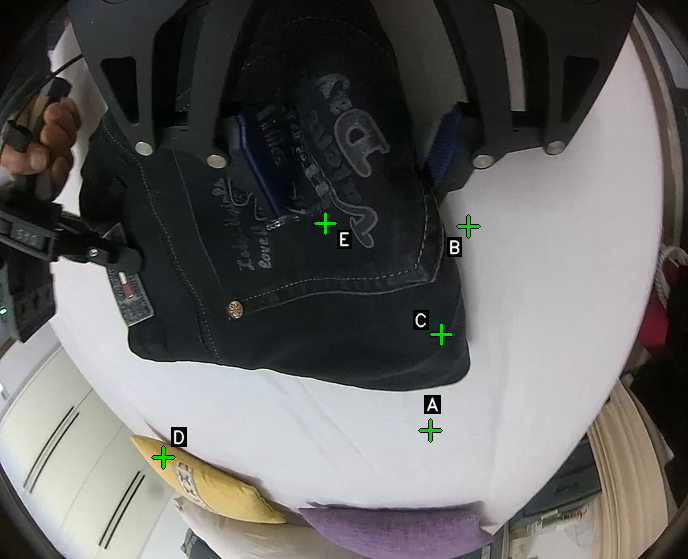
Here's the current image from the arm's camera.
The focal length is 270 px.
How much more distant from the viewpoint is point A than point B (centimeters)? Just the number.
8.8
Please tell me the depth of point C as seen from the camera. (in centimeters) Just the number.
11.8
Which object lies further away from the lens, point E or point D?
point D
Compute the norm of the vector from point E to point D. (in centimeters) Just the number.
84.6
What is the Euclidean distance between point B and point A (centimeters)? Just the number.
18.7
